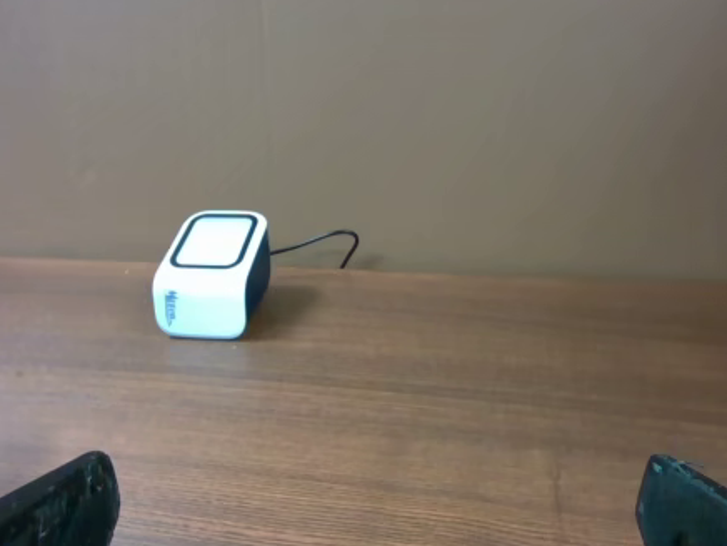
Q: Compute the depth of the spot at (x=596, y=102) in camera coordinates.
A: 55.0 centimetres
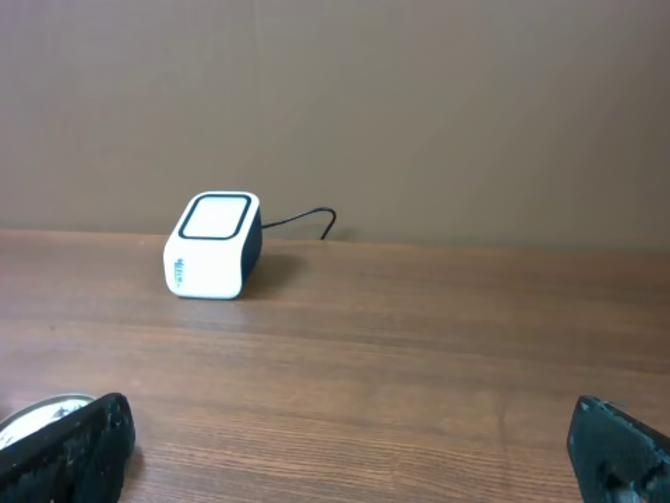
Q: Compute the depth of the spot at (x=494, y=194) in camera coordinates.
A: 60.1 centimetres
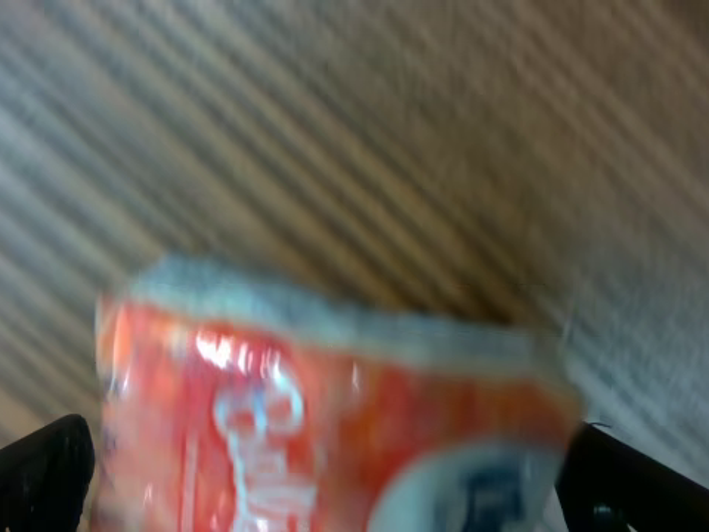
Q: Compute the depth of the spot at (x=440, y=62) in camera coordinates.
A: 8.3 centimetres
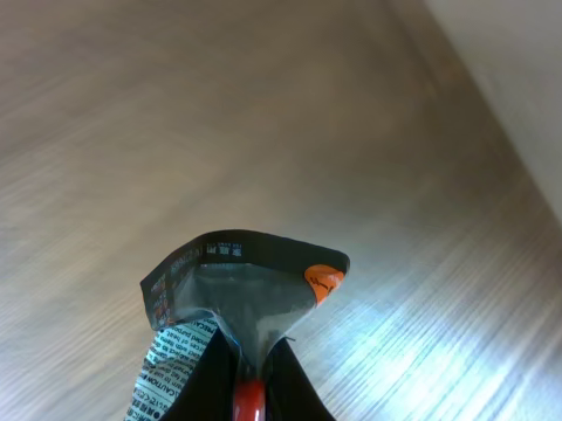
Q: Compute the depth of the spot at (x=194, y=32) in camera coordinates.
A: 27.6 centimetres
